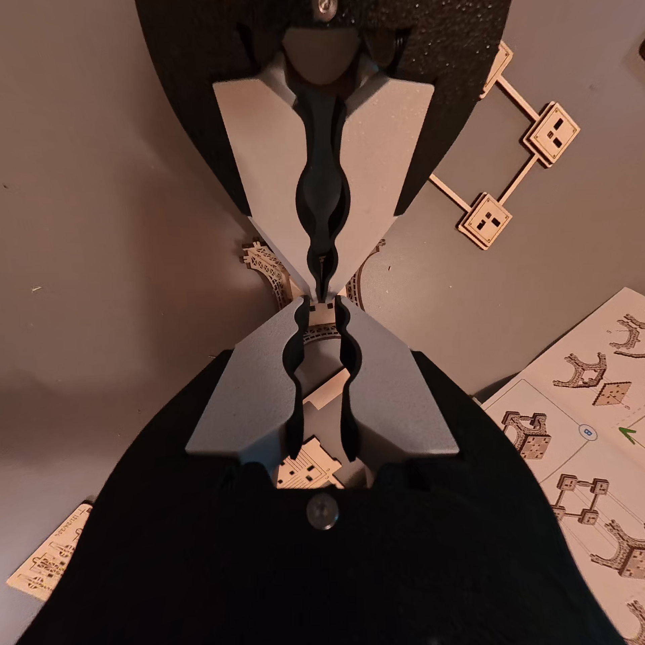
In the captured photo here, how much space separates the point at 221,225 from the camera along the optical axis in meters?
0.155

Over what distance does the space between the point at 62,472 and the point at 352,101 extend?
0.268 m

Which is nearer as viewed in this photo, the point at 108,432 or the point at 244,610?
the point at 244,610

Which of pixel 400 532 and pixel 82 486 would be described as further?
pixel 82 486

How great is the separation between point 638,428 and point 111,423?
12.97 inches

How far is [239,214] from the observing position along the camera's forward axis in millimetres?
155

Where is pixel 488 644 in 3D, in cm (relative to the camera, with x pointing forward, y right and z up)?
(3.7, 2.2, -4.4)

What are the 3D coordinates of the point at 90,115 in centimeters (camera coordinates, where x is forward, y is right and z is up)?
(13.7, -11.7, 10.5)

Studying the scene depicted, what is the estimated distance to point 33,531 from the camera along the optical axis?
0.623ft

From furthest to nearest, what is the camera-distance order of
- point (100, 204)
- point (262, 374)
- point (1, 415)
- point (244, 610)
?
point (1, 415)
point (100, 204)
point (262, 374)
point (244, 610)

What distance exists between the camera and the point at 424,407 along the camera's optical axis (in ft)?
0.242

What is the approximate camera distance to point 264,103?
0.078 metres

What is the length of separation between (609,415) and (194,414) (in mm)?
239

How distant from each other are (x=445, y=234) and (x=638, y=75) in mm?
140

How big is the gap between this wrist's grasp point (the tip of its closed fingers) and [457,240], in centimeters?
9.5

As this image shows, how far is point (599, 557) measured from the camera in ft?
0.491

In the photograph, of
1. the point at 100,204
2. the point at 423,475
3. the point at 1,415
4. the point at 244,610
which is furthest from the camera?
the point at 1,415

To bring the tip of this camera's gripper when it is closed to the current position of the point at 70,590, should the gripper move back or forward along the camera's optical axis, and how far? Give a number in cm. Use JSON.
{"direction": "back", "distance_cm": 10.9}

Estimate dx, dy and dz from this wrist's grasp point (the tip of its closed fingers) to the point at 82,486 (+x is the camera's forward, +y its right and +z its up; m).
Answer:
(0.033, -0.165, -0.127)

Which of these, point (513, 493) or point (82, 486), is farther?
point (82, 486)

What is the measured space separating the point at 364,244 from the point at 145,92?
0.450 ft

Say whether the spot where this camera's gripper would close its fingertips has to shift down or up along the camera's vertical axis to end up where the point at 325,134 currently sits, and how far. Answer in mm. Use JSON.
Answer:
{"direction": "up", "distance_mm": 90}

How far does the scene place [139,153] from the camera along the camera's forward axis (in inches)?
5.63

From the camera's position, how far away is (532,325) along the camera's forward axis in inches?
7.50

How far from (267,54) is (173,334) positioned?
146 millimetres

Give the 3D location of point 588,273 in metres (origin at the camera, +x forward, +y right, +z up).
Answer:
(0.185, 0.182, 0.033)

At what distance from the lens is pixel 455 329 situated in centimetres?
18.6
